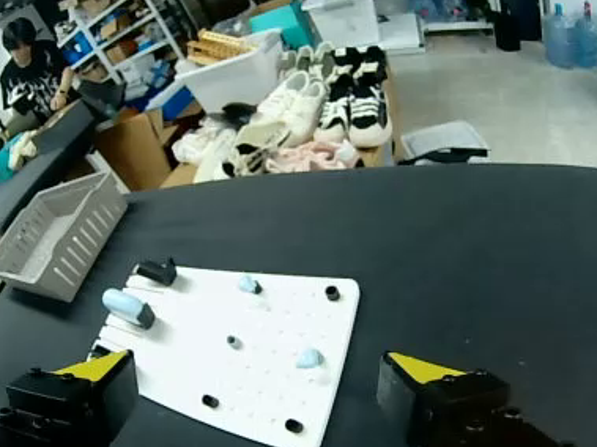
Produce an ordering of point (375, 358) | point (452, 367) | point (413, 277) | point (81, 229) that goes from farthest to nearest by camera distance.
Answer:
point (81, 229)
point (413, 277)
point (375, 358)
point (452, 367)

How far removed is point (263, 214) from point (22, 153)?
1.784 m

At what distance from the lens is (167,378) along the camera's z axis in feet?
0.928

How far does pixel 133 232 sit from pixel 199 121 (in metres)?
1.734

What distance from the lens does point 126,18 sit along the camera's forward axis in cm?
286.9

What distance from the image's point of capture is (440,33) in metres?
2.594

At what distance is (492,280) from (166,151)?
164.0 cm

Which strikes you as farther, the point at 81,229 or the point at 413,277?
the point at 81,229

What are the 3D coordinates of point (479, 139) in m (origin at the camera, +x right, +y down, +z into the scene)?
(0.897, -0.413, 1.425)

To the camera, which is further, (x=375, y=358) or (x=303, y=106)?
(x=303, y=106)

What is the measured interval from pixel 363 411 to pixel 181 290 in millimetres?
239

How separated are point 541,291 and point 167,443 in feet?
1.198

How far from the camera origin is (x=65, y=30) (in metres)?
3.017

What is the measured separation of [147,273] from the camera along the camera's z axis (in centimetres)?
36.3

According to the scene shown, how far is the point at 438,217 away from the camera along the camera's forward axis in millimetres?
326

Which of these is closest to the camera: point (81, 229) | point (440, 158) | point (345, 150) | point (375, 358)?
point (375, 358)

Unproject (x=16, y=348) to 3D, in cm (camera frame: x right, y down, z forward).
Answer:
(-48.5, 21.9, 39.3)

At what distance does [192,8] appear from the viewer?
2.948 meters

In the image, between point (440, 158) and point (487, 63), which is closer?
point (440, 158)

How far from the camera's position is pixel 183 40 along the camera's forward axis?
3.083 metres

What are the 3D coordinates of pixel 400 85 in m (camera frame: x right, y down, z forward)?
(0.738, -0.964, 2.124)

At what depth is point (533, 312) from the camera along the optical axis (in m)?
0.225

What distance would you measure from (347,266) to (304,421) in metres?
0.153
